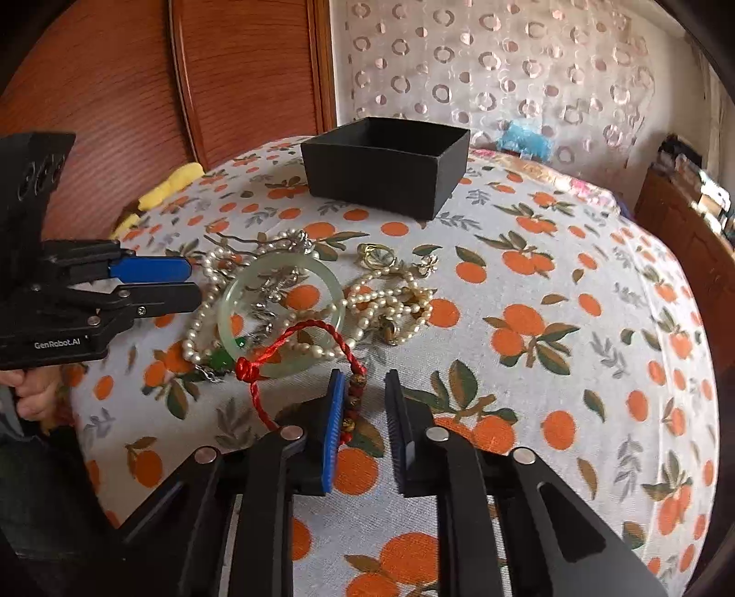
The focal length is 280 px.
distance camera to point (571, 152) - 1318 mm
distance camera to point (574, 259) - 184 mm
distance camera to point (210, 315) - 164 mm
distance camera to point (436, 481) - 64 mm
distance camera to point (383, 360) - 138 mm
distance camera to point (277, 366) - 137 mm
